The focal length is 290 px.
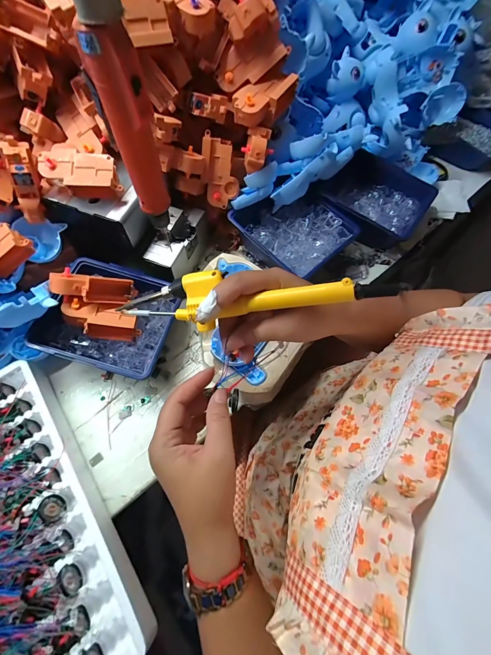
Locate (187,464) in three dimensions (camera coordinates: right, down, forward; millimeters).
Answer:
(-46, 104, 227)

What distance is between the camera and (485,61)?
0.523m

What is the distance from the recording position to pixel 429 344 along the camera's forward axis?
0.265 meters

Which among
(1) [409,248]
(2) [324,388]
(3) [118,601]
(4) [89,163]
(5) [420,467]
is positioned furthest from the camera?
(1) [409,248]

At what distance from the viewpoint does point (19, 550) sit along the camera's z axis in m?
0.291

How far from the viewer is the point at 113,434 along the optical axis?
1.247 ft

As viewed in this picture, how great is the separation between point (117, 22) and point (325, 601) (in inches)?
15.20

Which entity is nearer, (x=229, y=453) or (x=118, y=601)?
(x=229, y=453)

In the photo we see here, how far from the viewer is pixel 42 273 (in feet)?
1.437

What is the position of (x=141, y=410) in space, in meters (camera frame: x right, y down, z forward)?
(-0.142, 0.111, 0.392)

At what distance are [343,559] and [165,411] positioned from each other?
0.158 m

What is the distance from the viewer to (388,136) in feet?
1.579

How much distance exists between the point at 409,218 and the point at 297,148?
22.1 cm

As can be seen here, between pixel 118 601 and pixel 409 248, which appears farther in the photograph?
pixel 409 248

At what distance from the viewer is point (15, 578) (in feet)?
0.906

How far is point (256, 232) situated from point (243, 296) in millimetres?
266

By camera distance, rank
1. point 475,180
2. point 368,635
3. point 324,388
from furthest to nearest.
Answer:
point 475,180 > point 324,388 > point 368,635

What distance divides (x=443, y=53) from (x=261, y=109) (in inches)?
14.74

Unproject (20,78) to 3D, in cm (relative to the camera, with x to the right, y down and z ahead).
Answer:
(-27.2, -30.1, 32.3)

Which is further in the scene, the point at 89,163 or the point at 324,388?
the point at 324,388

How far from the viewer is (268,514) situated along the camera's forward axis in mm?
350

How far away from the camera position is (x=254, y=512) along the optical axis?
1.144 feet

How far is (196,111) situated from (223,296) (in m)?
0.315
